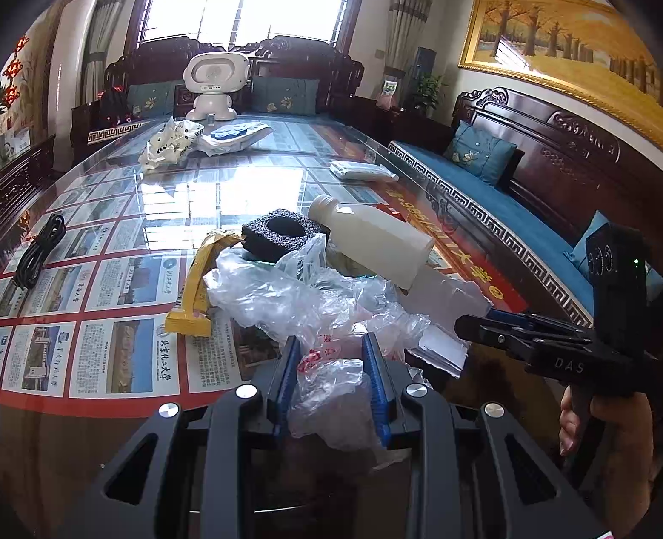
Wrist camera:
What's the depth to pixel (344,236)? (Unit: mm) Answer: roughly 265 millimetres
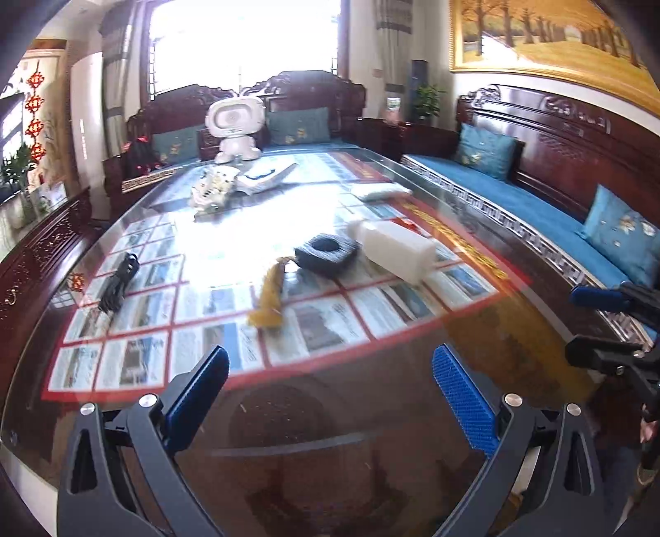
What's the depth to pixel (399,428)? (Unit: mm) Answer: roughly 168 millimetres
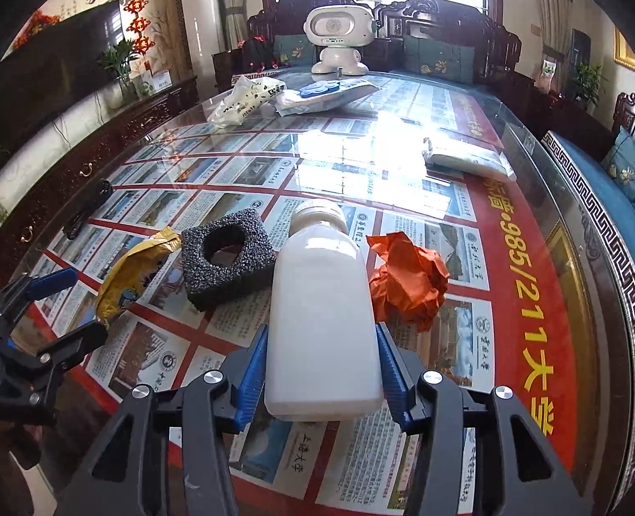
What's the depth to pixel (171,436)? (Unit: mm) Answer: roughly 109 millimetres
